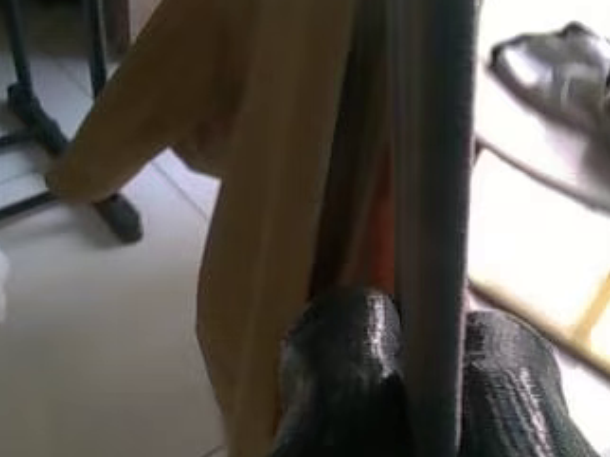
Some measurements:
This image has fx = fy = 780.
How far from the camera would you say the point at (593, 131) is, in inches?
About 26.6 inches.
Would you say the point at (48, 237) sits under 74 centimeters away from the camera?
nope
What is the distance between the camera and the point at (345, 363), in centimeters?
About 7.1 centimeters from the camera.
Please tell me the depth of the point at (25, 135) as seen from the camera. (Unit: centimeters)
123.0 centimeters.
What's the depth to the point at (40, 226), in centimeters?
112.7 centimeters or so.
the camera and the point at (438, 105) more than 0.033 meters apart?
yep
